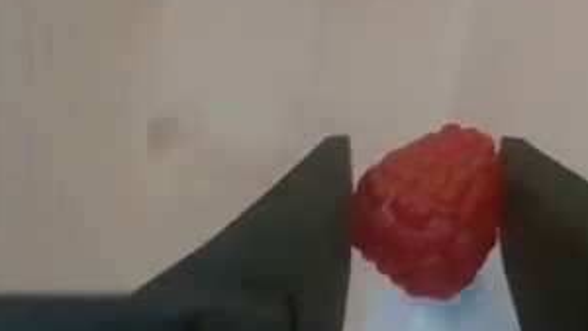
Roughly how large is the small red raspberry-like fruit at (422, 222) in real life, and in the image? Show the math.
Physical size ~ 2.5 cm
Edges: (411, 294), (438, 132)
Size in pixels = sqrt((438 - 411)**2 + (294 - 132)**2) = 164 px
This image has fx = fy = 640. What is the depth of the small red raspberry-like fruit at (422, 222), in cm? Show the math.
Depth = focal length * physical size / size in pixels = 640 * 2.5 / 164 = 9.8 cm
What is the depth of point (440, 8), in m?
0.195
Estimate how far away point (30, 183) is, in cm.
19.7
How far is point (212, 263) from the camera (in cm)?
6.6
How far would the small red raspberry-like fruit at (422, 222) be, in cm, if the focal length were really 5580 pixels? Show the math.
Depth = focal length * physical size / size in pixels = 5580 * 2.5 / 164 = 85.1 cm
